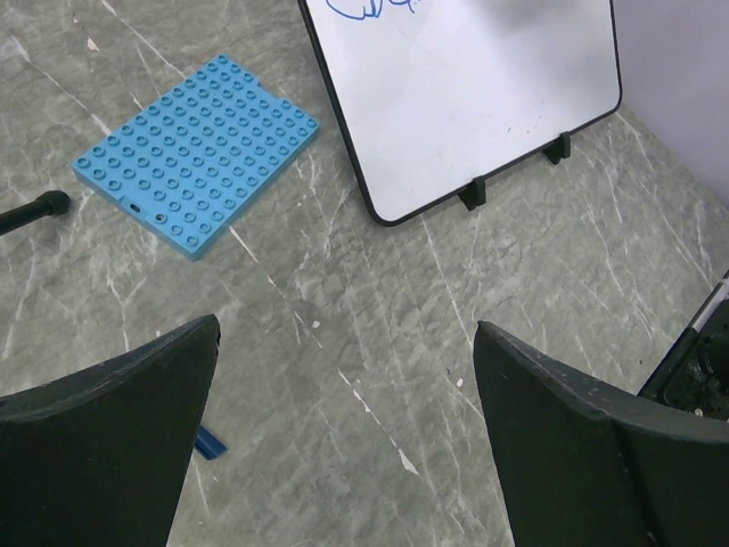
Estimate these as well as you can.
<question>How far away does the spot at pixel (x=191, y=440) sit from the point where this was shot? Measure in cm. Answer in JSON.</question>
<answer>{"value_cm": 12.8}</answer>
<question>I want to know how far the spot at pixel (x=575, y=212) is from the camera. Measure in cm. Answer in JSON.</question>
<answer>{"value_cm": 53.8}</answer>
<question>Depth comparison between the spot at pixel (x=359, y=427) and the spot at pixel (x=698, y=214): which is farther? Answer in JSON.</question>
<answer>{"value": "spot at pixel (x=698, y=214)"}</answer>
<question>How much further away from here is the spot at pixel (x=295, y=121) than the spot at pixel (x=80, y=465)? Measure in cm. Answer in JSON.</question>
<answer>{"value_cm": 36.9}</answer>
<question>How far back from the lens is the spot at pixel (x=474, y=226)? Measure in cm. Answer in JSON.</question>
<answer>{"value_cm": 48.4}</answer>
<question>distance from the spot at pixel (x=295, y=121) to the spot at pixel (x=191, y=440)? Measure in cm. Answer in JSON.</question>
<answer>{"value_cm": 37.9}</answer>
